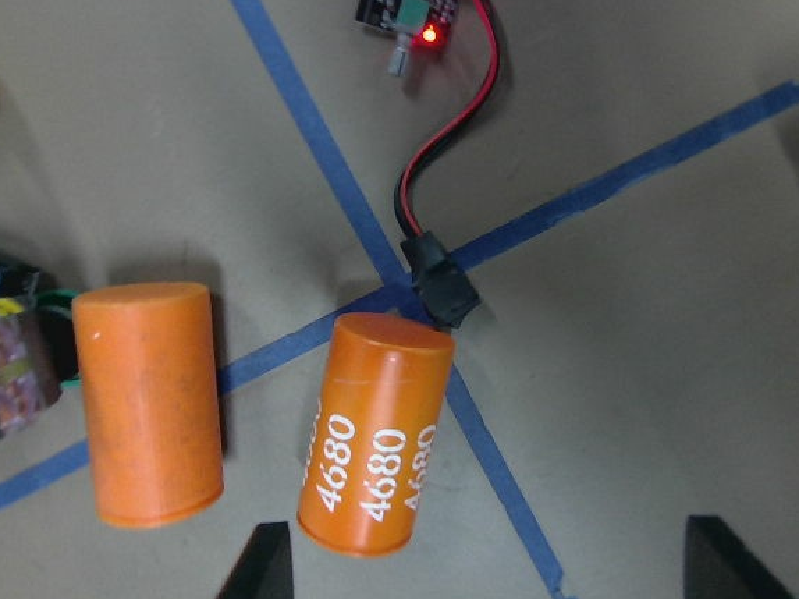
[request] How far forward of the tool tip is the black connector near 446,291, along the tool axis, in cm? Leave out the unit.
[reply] 9.4
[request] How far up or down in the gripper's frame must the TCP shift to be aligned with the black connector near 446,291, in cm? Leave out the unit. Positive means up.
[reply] 5.1
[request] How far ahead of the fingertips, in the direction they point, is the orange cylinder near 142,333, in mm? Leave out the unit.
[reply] 66
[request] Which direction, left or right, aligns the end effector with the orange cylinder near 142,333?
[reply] left
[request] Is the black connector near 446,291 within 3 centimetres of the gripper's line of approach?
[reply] Nope
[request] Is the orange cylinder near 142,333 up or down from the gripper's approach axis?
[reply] up
